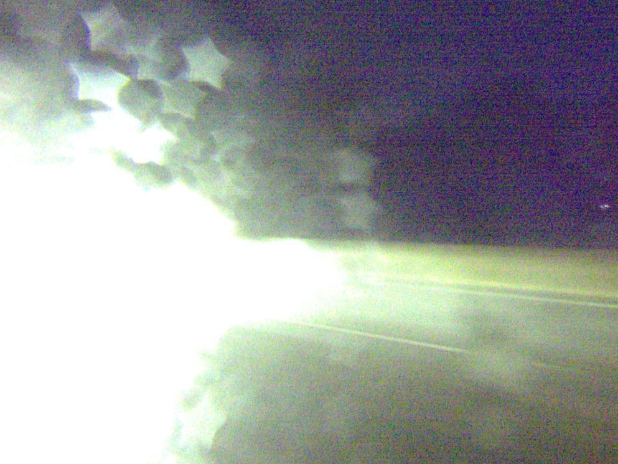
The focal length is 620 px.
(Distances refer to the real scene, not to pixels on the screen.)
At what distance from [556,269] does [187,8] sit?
35.6 feet

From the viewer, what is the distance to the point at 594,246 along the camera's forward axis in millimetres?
10618

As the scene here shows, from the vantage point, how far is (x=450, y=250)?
13006 millimetres

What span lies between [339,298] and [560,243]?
5920 millimetres

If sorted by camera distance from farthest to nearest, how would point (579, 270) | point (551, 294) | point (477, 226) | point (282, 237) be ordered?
point (282, 237), point (477, 226), point (579, 270), point (551, 294)

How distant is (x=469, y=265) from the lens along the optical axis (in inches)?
497

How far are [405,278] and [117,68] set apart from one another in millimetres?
11871

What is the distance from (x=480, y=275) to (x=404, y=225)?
2449mm

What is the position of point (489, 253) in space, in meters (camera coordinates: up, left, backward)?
(-0.43, -3.70, -12.32)

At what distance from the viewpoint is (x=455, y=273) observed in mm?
12773

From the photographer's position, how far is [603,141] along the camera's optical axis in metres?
42.2

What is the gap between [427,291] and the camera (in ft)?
42.7

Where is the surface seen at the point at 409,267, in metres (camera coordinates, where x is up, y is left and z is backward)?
(-0.77, -2.28, -13.74)

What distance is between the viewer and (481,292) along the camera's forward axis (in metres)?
11.1

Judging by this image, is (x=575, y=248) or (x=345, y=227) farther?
(x=345, y=227)

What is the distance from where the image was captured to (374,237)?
1491 centimetres

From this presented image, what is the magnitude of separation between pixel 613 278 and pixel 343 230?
22.3ft

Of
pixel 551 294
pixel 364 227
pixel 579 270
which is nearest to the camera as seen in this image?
pixel 551 294

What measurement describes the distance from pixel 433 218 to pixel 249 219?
56.6m

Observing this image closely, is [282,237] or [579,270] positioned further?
[282,237]

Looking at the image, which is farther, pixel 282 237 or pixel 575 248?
pixel 282 237

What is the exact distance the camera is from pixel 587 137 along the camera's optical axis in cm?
4271

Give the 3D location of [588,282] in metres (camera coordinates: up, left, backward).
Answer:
(-0.89, -5.00, -10.61)
